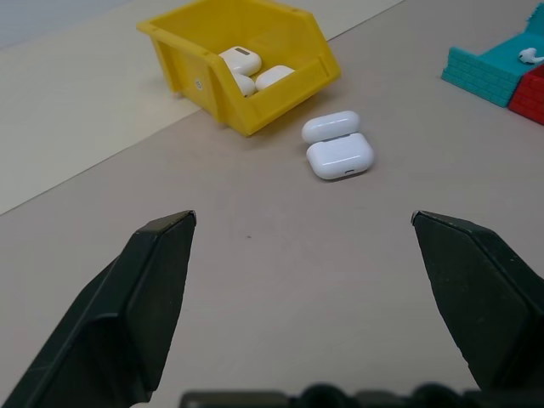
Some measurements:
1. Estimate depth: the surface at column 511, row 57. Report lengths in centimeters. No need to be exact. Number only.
34
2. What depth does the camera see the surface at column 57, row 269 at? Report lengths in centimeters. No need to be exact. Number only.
24
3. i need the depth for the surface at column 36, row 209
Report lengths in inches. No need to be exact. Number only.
11
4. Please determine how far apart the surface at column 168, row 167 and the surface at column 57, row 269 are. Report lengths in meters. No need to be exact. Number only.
0.12
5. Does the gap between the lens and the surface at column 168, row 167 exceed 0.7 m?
No.
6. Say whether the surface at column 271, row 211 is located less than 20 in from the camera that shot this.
Yes.
